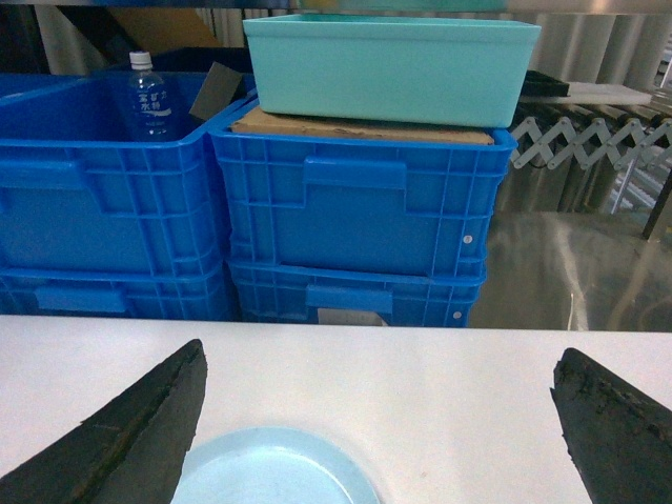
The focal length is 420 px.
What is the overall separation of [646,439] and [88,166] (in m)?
0.470

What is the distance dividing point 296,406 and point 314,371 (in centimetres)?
4.6

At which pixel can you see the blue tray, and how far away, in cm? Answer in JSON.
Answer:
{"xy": [275, 469], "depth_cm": 33.2}

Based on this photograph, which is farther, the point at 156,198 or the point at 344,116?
the point at 344,116

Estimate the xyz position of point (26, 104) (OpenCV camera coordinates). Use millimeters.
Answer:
(-431, -206, 600)

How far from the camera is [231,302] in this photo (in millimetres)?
558

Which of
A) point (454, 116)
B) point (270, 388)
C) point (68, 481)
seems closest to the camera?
point (68, 481)

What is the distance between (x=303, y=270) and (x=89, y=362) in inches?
9.62

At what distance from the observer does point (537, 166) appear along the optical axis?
1.241 m

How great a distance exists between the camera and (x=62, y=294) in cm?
49.4

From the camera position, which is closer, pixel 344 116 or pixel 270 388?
pixel 270 388

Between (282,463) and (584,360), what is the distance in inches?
11.99

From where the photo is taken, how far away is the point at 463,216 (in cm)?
45.1

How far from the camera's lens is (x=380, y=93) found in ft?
1.551

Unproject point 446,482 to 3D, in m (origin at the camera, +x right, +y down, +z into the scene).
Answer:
(0.088, 0.185, 0.331)

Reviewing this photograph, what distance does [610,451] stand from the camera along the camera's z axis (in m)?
0.080

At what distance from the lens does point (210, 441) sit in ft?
1.120

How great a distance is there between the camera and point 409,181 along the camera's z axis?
44.0 centimetres
